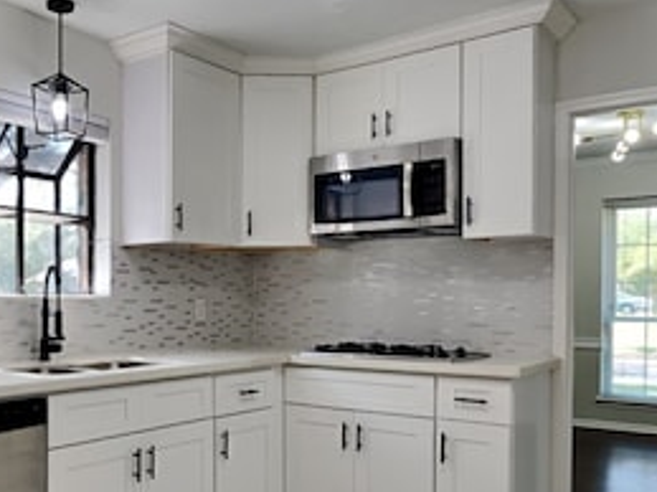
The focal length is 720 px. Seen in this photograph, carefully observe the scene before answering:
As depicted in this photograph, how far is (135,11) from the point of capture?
310 centimetres

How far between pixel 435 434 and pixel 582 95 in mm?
1682

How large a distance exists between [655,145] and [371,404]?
14.8 ft

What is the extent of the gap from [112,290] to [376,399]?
1330 millimetres

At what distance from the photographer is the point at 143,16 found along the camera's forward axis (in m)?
3.17

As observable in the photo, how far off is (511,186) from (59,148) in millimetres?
2028

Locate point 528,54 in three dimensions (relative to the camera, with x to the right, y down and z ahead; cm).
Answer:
(81, -81, 340)

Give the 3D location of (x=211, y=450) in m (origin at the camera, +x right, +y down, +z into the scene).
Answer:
(-0.50, 0.87, 3.01)

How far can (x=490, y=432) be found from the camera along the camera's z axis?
3081mm

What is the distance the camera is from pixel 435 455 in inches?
125

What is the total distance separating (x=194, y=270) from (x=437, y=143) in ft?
4.61

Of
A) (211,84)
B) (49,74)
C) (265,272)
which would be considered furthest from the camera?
(265,272)

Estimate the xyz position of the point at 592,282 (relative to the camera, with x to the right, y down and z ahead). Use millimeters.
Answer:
(2256, 352, 7146)

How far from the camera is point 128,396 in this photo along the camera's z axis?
2.58m

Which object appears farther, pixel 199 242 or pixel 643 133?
pixel 643 133

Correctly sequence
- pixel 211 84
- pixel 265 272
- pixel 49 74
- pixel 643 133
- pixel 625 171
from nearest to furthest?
pixel 49 74
pixel 211 84
pixel 265 272
pixel 643 133
pixel 625 171

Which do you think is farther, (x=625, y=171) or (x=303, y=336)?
(x=625, y=171)

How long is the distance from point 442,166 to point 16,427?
7.26ft

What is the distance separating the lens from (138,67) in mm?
3462

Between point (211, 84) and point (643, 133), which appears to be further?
point (643, 133)

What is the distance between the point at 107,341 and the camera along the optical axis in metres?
3.33

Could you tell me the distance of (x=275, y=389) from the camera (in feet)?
11.3

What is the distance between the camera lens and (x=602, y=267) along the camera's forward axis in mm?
7144
